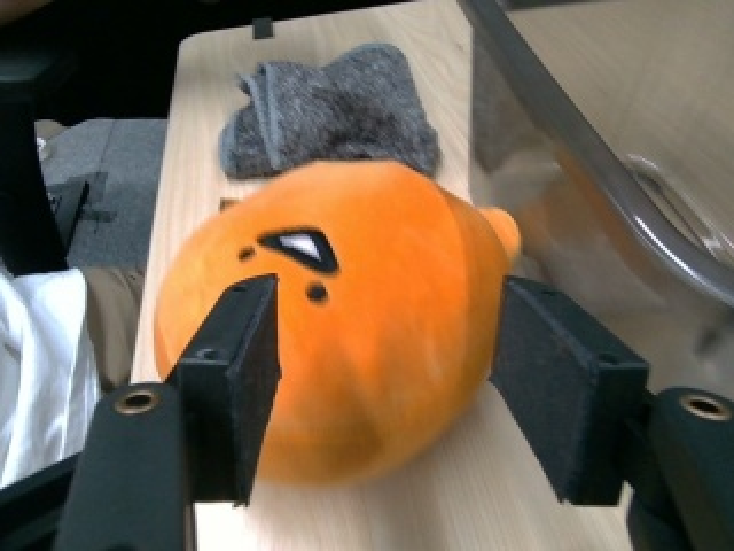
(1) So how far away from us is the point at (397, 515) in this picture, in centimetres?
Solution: Its depth is about 19.9 cm.
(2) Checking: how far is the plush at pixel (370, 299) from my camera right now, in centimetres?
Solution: Approximately 14.7 cm.
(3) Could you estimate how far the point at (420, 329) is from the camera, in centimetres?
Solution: Roughly 15.3 cm.
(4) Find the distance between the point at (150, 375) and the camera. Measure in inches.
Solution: About 9.6 in.
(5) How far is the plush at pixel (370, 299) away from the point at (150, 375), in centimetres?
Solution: Somewhere around 15.2 cm.
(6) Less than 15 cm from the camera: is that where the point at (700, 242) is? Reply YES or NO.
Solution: NO.
